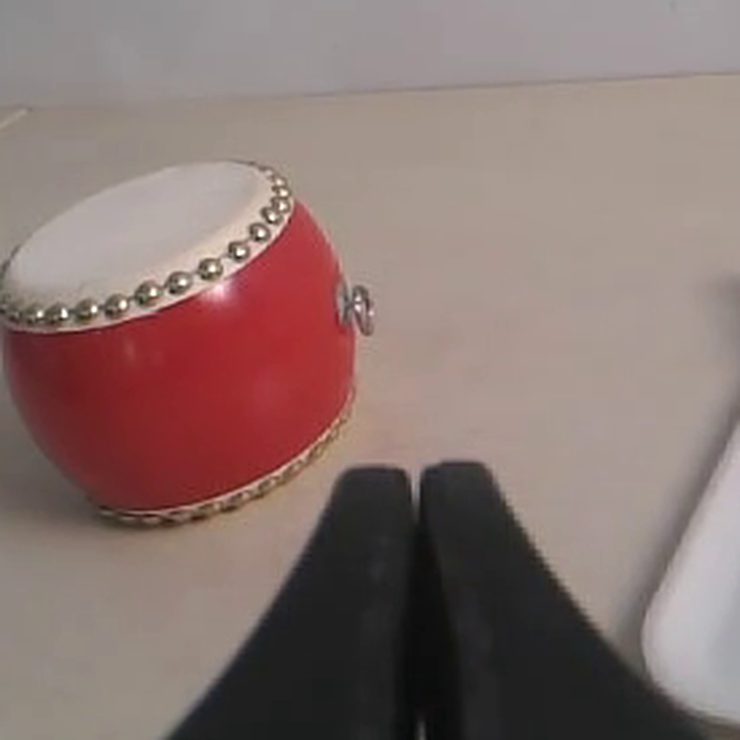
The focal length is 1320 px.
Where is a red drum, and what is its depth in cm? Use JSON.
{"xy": [178, 316], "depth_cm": 47.6}
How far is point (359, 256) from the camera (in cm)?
69.7
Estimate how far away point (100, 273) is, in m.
0.496
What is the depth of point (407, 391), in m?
0.559
